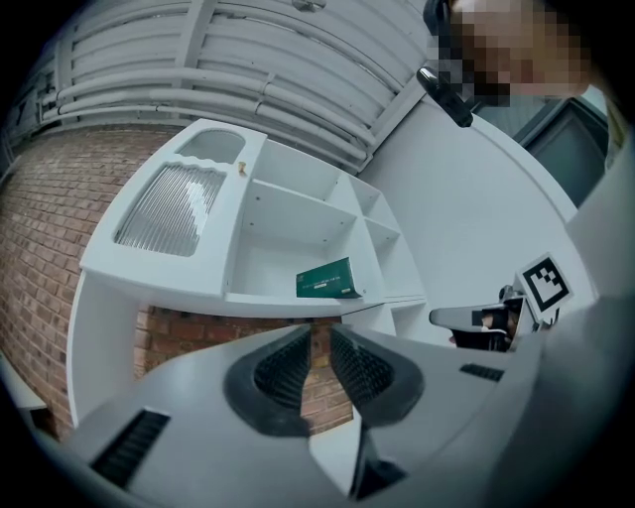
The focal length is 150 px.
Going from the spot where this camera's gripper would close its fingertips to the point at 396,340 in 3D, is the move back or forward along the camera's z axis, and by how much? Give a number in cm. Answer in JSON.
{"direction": "back", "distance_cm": 4.3}

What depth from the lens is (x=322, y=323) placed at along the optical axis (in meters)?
0.601

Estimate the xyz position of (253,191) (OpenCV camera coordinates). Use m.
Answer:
(-0.196, -0.187, 0.405)

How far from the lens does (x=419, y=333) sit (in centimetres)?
51.2

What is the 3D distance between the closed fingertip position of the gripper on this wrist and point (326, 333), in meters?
0.556

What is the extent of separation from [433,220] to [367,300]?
86.6cm

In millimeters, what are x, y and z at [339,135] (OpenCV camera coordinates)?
(184, -1079, 1134)

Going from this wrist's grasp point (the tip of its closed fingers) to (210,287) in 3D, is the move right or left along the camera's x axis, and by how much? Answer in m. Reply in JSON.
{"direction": "left", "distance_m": 0.180}

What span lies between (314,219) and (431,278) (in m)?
0.836

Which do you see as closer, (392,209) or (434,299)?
(434,299)

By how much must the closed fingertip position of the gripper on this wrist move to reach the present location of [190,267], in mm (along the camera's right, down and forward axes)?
(-220, -33, 91)

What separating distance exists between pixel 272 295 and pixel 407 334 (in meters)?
0.589

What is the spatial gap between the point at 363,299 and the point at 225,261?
1.075 ft

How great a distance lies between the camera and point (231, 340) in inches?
16.44

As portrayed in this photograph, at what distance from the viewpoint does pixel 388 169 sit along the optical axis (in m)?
1.211

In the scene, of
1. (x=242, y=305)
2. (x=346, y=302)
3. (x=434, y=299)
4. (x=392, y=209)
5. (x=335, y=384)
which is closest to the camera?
(x=242, y=305)

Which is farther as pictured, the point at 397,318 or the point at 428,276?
the point at 428,276

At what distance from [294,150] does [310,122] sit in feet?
2.177

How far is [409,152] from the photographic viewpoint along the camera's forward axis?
1.021 metres

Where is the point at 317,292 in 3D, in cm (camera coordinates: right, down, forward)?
(-0.3, 9.0, 35.2)

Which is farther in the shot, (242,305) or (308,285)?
(308,285)

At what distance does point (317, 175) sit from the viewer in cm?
71.1

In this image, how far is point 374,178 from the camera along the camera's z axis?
135.6 cm

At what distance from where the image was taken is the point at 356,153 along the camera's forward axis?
1153mm

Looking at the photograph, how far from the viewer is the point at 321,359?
53.0cm

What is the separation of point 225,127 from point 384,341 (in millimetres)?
759

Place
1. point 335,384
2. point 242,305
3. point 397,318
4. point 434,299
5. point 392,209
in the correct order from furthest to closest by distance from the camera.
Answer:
1. point 392,209
2. point 434,299
3. point 397,318
4. point 335,384
5. point 242,305
